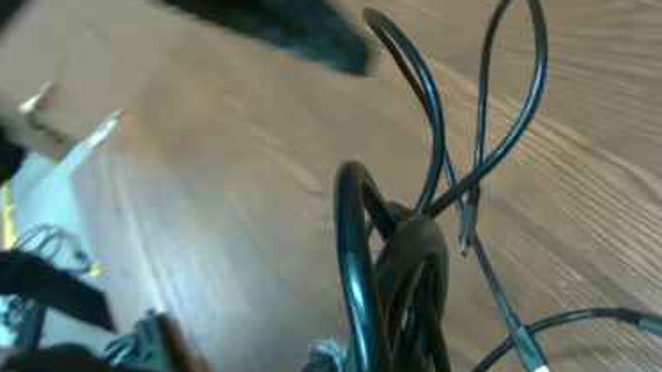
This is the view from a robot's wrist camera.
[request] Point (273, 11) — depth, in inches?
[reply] 5.5 in, roughly.
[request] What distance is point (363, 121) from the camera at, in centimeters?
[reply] Estimated at 56.0 cm.
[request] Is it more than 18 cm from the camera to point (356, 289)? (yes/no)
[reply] no
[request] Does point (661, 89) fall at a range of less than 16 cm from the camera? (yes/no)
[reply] no
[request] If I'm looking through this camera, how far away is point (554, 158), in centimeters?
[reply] 41.1 cm.
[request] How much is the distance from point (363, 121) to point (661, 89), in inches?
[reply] They're about 10.5 in apart.
